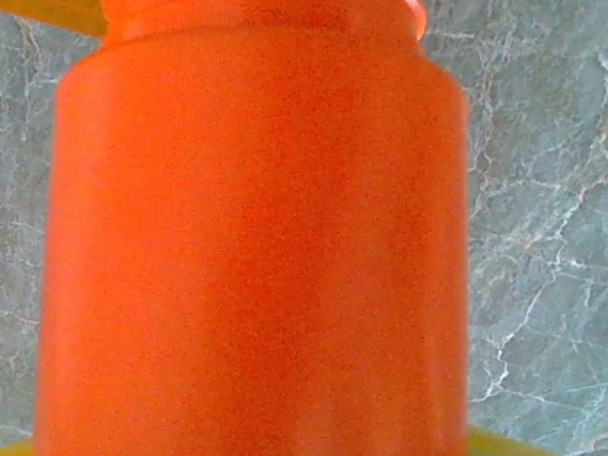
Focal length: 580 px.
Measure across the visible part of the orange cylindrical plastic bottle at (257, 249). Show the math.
Physical size: about 4.7 cm
Edge pixels: (48, 249), (464, 249)
Size in the image = 464 - 48 = 416 px
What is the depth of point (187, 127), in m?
0.056
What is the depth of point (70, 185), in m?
0.063
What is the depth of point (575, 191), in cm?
12.1
